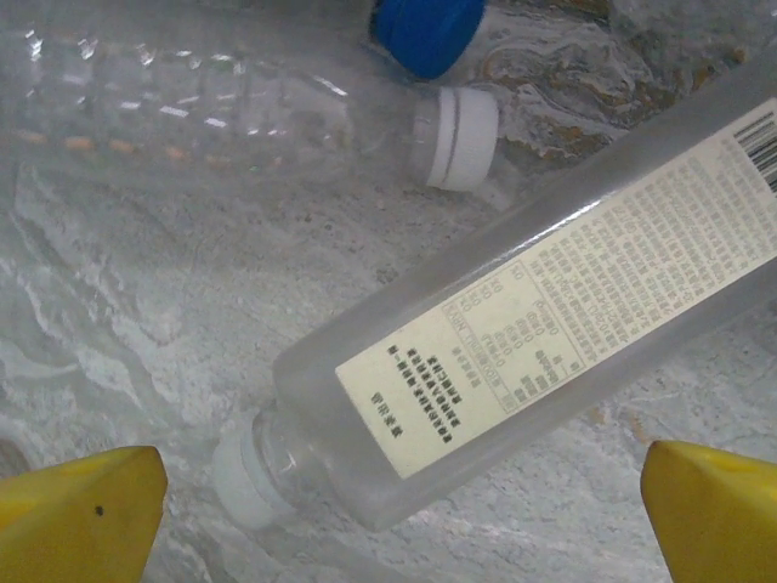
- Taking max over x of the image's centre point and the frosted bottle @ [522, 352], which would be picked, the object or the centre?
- the object
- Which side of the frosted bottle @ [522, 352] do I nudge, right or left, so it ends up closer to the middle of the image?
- right
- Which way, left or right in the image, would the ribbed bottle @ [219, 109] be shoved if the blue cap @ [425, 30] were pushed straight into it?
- left
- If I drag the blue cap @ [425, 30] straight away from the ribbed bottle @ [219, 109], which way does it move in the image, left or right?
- right
